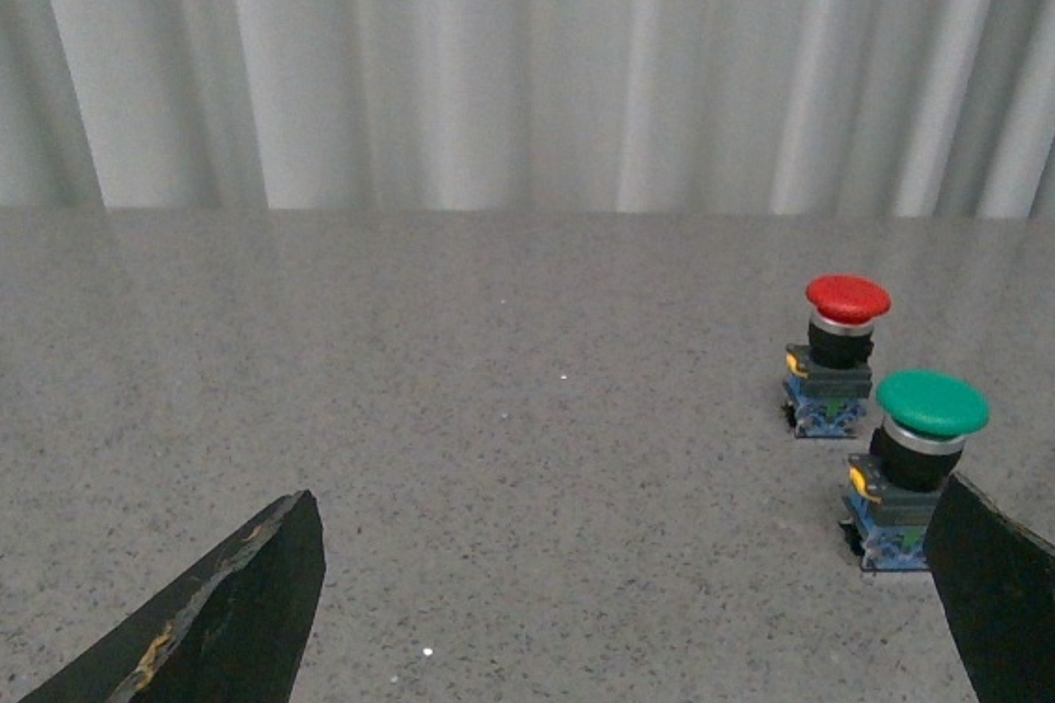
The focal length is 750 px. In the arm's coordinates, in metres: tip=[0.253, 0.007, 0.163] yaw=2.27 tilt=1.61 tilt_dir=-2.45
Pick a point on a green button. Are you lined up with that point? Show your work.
Green button: at (916, 463)
Spot straight below the gripper: below the image
Error right in the image ≈ 0.130 m
Error up in the image ≈ 0.141 m
Image right, in the arm's axes = (cos(yaw), sin(yaw)) = (cos(2.27), sin(2.27)) = (-0.644, 0.765)
Image up, in the arm's axes = (-sin(yaw), cos(yaw)) = (-0.765, -0.644)
Move = error right × image right + error up × image up = 0.130 × (-0.644, 0.765) + 0.141 × (-0.765, -0.644) = (-0.192, 0.009) m
New position = tip + move = (0.253, 0.007) + (-0.192, 0.009) = (0.061, 0.016) m
Distance to move = √((-0.192)² + 0.009²) = 0.192 m
Lined up (within 0.02 m)? 0.192 ≥ 0.02, so no
